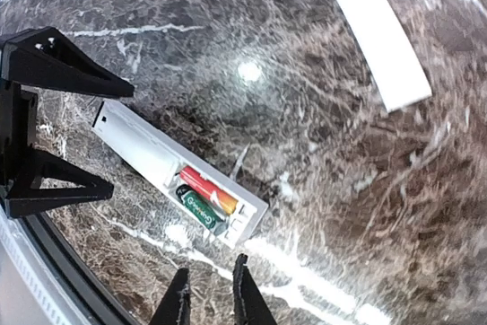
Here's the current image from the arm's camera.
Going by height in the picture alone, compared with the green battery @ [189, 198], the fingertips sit lower.
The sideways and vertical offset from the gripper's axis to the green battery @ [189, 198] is 1.3 centimetres to the left and 3.3 centimetres down.
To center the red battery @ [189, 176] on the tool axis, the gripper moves 1.4 centimetres to the left and 2.4 centimetres down.
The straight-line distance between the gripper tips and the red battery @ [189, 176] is 9.9 centimetres.
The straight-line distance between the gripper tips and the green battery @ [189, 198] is 9.2 centimetres.
